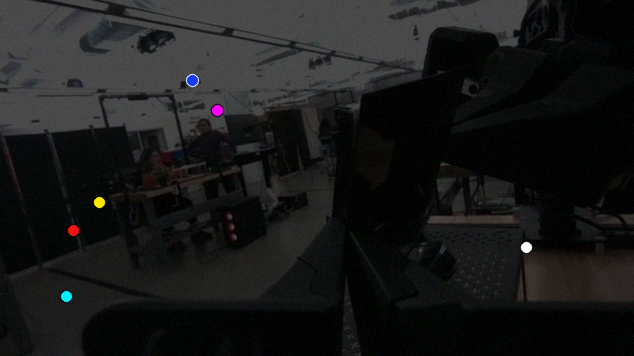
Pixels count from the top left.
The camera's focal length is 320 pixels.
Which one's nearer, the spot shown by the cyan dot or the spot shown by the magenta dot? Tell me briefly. Should be the spot shown by the cyan dot.
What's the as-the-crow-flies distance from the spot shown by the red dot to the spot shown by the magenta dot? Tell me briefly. approx 2.4m
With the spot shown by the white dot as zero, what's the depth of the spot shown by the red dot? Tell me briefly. Around 3.3m deeper.
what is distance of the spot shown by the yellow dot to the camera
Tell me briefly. Depth: 4.0m.
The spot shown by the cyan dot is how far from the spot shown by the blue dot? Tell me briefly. Straight line: 3.0m.
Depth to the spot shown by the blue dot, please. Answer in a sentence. Its depth is about 4.5m.
